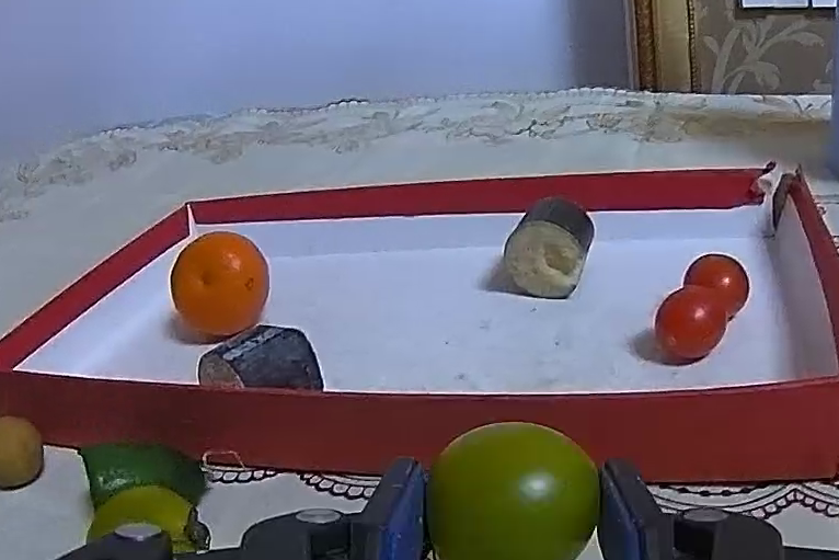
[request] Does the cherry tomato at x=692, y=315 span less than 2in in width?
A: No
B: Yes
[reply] B
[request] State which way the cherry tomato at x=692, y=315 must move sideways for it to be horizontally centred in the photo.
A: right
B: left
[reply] B
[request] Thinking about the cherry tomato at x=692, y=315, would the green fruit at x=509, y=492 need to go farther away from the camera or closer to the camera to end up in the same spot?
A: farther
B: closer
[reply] A
